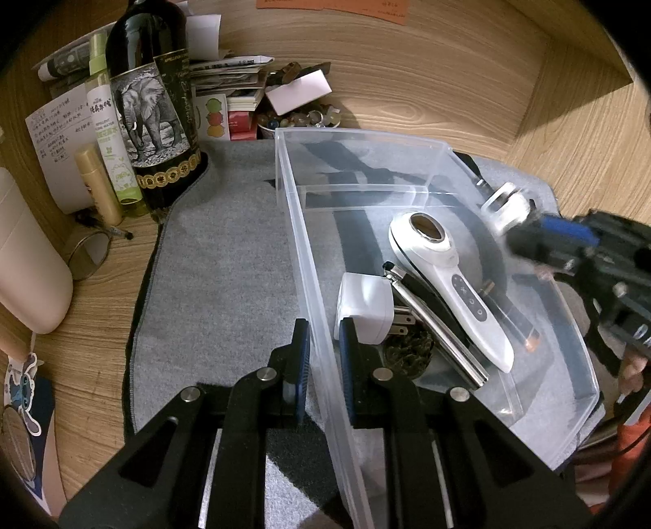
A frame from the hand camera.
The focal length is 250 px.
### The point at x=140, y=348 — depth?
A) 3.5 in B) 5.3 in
B

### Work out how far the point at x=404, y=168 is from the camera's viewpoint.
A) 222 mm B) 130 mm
A

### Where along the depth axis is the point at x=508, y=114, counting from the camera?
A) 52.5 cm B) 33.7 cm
B

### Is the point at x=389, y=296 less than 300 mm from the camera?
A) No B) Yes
B

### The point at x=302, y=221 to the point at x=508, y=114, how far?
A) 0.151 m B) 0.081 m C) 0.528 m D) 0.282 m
C

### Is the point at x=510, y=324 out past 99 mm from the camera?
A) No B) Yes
B

